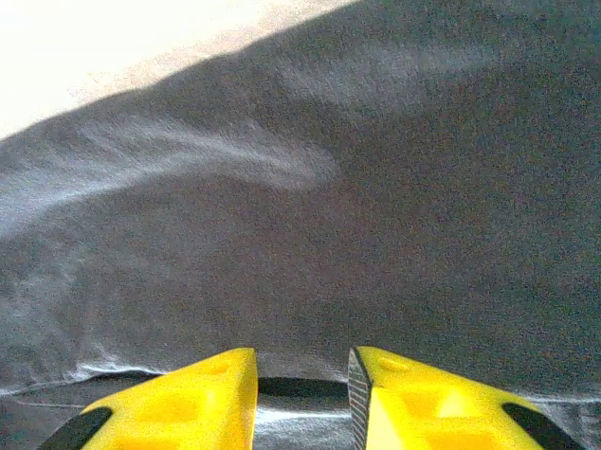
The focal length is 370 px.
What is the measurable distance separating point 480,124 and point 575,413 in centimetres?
10.5

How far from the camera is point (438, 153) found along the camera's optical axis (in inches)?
4.44

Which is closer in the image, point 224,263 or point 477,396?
point 477,396

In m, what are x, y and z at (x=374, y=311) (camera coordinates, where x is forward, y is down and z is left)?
(0.138, 0.032, -0.028)

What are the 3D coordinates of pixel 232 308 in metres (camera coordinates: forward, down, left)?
(0.156, 0.035, 0.028)

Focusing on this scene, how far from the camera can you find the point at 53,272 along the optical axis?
0.591 ft

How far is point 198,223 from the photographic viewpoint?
0.146 metres

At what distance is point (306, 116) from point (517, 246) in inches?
3.04

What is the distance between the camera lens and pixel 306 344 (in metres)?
0.152

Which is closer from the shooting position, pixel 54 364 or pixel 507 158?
pixel 507 158

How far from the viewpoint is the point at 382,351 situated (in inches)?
3.32

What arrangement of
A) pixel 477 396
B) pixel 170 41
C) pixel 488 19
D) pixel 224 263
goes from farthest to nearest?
pixel 224 263 > pixel 170 41 > pixel 488 19 > pixel 477 396

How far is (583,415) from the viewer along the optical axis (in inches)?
4.99

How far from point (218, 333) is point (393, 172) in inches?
4.02

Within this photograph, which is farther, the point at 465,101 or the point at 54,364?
the point at 54,364

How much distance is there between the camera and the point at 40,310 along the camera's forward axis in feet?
0.634

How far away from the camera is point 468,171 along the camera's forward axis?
0.112 metres

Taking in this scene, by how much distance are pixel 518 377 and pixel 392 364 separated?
0.247 ft

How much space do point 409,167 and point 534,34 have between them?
46 mm

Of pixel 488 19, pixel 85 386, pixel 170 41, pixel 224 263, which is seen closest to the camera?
pixel 488 19

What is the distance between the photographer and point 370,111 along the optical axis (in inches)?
4.44

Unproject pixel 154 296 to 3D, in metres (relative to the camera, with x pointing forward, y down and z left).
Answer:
(0.166, 0.032, 0.065)

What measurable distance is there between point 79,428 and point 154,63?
115mm
